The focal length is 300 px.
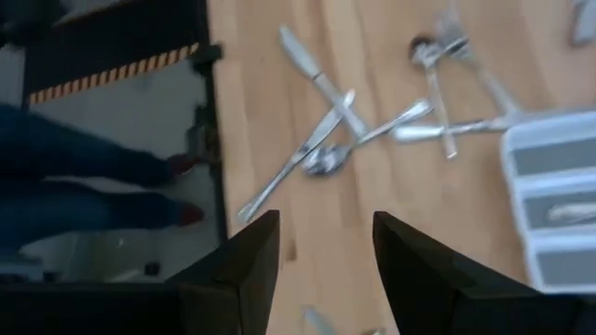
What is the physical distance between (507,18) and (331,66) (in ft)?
0.734

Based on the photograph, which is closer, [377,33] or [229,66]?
[377,33]

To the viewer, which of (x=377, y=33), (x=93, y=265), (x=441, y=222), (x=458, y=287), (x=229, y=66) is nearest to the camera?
(x=458, y=287)

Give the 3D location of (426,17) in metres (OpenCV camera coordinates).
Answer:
(0.169, -0.200, 0.395)

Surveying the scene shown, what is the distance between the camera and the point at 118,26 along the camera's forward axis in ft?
5.438

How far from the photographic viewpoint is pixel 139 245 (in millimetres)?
1381

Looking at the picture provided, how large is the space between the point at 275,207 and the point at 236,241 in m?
0.330

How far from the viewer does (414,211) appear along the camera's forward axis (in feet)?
1.179

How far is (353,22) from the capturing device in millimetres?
421

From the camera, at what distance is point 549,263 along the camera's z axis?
0.309m

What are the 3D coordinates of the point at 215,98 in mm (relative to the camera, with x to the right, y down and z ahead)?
(-127, -108, 460)

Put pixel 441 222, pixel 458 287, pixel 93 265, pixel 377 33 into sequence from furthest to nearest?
pixel 93 265 > pixel 377 33 > pixel 441 222 > pixel 458 287

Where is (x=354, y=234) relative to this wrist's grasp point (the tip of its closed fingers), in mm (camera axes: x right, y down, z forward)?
(58, 63, 264)

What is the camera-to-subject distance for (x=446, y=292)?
63 millimetres

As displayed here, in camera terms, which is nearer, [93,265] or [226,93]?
[226,93]

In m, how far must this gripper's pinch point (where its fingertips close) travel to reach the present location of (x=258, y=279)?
0.044

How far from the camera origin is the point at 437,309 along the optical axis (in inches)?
2.62

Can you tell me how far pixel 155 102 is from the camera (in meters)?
1.496

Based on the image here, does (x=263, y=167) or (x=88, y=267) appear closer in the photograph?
(x=263, y=167)

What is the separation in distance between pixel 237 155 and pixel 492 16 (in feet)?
1.239

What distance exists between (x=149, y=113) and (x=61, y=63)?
751 mm

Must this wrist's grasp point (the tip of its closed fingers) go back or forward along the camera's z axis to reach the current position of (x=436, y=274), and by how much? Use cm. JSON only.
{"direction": "back", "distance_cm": 4.3}

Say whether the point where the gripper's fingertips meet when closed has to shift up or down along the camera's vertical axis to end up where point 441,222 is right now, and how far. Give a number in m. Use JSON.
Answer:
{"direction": "down", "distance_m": 0.045}

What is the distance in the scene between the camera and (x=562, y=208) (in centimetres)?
31.2

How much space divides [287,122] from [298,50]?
10.6 centimetres

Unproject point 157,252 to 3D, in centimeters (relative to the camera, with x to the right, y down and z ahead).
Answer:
(-63.4, 37.7, 134.9)

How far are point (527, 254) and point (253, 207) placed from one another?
0.317m
